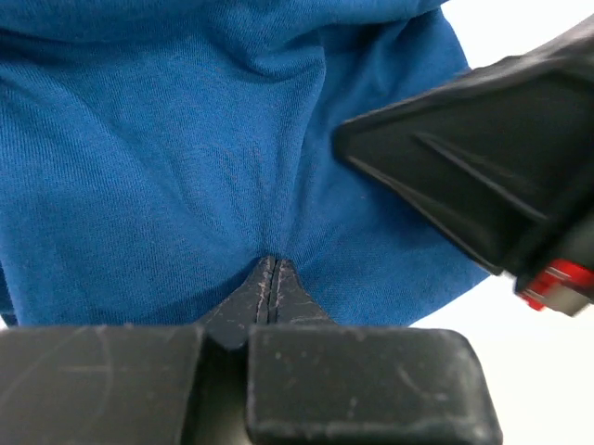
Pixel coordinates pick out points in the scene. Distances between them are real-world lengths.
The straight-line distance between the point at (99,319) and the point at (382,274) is 11 cm.
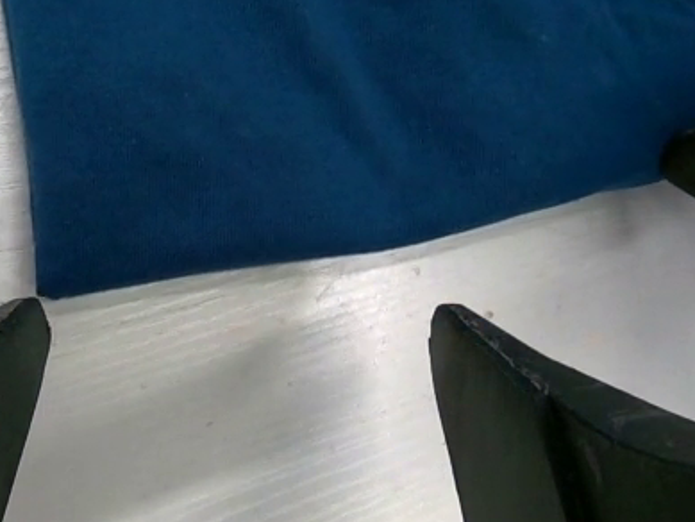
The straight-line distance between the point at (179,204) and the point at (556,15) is 11 cm.
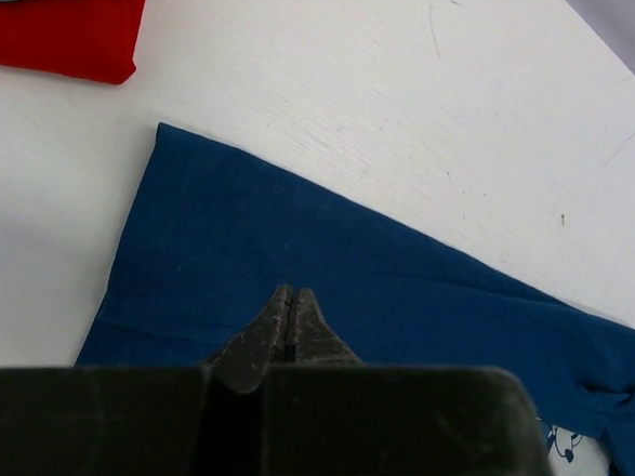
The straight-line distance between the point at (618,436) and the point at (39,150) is 50 cm.
